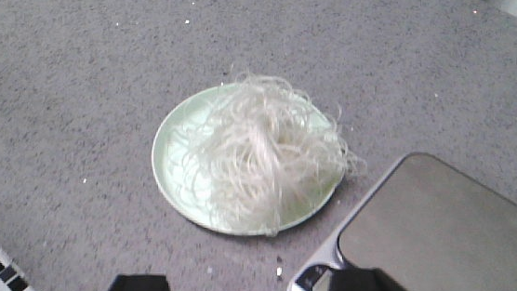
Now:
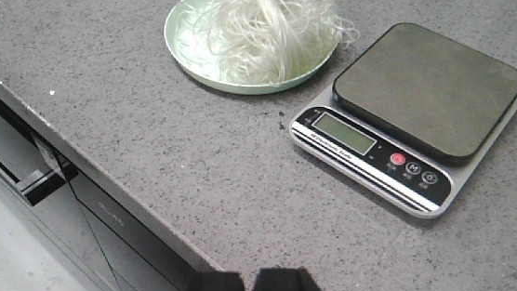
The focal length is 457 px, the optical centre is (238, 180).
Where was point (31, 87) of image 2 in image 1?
[4, 223]
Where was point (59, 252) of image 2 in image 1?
hidden
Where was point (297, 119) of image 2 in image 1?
[296, 280]
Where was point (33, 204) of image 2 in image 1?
out of view
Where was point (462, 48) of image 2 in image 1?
[481, 189]
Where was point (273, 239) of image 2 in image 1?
out of view
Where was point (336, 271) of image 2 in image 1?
out of view
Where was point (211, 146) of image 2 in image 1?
out of view
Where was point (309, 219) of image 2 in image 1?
out of view
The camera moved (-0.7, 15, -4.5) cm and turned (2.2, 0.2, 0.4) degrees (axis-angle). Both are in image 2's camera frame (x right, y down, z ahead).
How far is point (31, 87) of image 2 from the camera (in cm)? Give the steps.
In image 1: (4, 223)
Lens distortion: small
With the camera's turn undone = (4, 223) rotated by (-2.2, -0.2, -0.4) degrees = (1, 243)
Shift in y = 243 − 87 = 156 px
Pixels from centre = 243 − 180 = 63 px
Depth = (focal length × move down − pixels from centre × move ahead) / shift = (457 × 15 − 63 × (-4.5)) / 156 = (6855 − (-283.5)) / 156 = 7138.5 / 156 = 45.8 cm
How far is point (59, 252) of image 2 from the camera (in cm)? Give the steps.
In image 1: hidden, so can't triangulate
Depth by eye ≈ 129.8 cm
